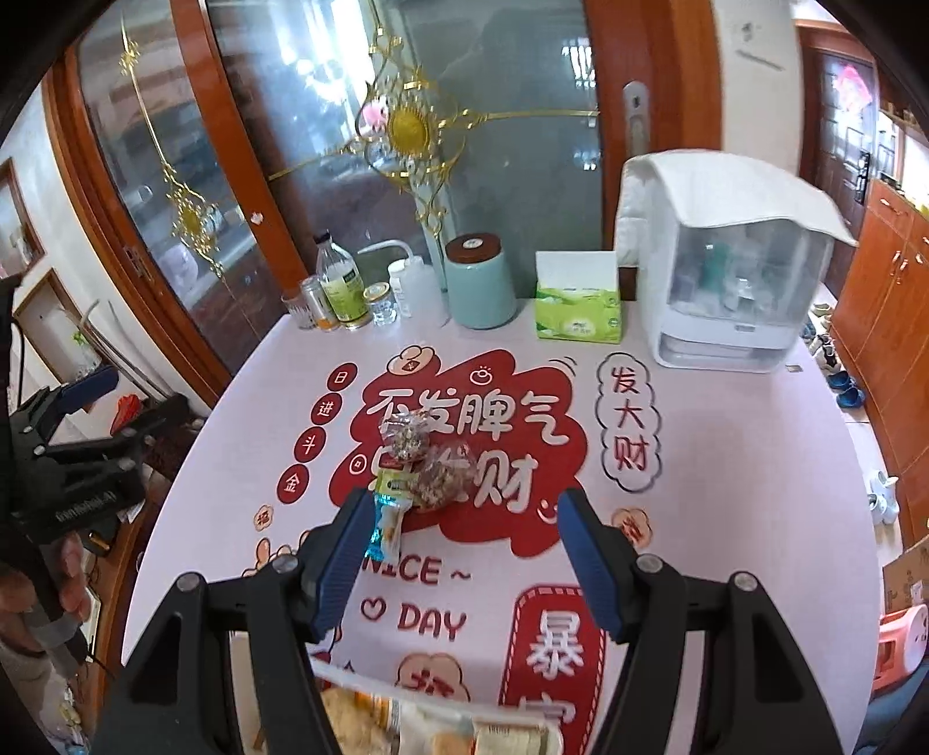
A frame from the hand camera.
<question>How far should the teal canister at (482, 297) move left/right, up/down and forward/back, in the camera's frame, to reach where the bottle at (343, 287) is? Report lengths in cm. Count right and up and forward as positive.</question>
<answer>[-24.0, 4.2, 5.1]</answer>
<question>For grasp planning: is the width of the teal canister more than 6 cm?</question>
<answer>Yes.</answer>
